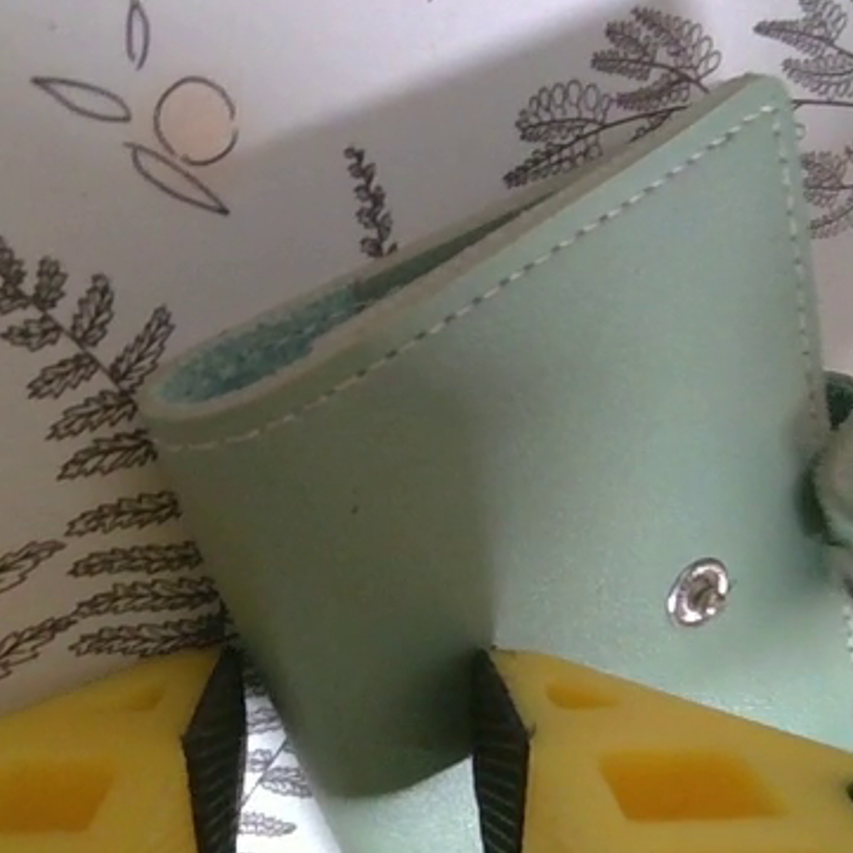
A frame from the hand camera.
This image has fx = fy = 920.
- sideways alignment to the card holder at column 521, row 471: right 1.5 cm
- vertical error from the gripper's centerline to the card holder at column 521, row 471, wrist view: up 2.4 cm
